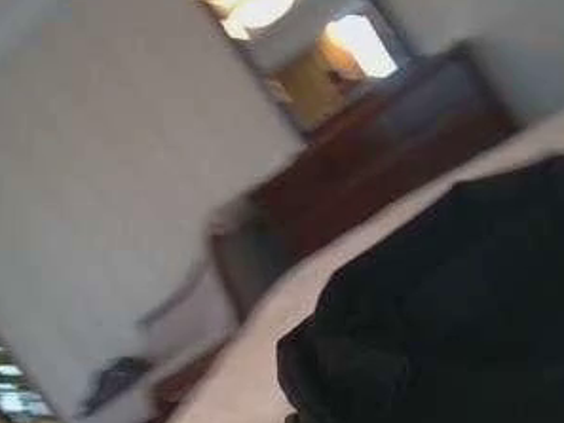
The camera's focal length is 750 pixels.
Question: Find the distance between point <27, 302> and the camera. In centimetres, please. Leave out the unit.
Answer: 448.4

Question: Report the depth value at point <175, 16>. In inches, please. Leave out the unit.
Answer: 149.6

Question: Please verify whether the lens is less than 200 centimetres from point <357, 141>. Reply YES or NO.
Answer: NO

